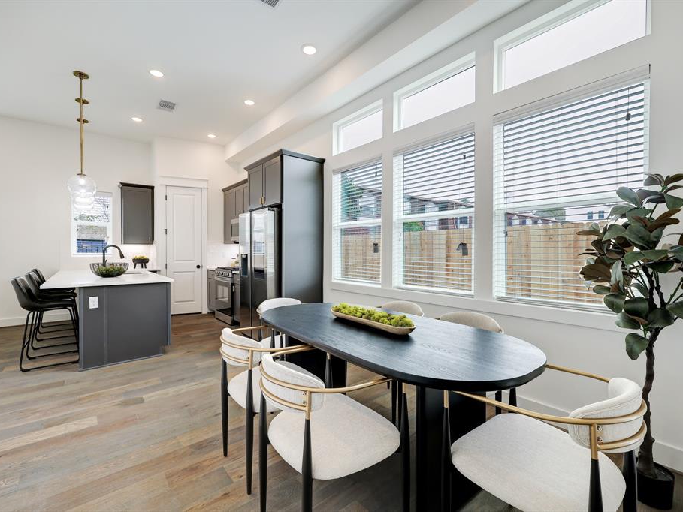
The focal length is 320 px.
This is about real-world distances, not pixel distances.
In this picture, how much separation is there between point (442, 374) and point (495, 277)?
70.2 inches

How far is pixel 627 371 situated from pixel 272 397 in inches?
87.4

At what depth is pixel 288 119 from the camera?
4646mm

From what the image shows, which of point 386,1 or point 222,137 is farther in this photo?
point 222,137

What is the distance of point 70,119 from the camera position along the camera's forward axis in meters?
5.32

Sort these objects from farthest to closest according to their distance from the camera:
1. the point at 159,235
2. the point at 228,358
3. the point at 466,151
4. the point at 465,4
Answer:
the point at 159,235 > the point at 466,151 > the point at 465,4 > the point at 228,358

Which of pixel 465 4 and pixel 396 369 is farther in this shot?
pixel 465 4

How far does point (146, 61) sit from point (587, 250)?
4711 mm

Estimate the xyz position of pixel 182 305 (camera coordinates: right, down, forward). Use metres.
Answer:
(-3.10, 0.96, 6.28)

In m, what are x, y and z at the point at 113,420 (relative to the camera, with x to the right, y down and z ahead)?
(-1.69, 1.21, 2.38)

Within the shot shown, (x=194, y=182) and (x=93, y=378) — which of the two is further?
(x=194, y=182)

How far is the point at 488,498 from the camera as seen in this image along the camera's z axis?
1.65 meters

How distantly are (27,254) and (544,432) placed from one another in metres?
7.30

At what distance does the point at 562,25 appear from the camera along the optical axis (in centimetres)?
243

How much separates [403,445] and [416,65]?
3.39m

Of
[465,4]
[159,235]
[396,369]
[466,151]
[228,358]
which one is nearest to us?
[396,369]

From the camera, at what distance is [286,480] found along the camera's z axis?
5.82ft

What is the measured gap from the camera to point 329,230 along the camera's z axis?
4.48 meters

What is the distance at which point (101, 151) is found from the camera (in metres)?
5.95

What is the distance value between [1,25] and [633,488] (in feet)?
18.1

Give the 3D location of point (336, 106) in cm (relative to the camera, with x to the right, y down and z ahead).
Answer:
(-6, -193, 419)

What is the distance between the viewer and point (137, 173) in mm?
6322

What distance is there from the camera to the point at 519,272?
102 inches
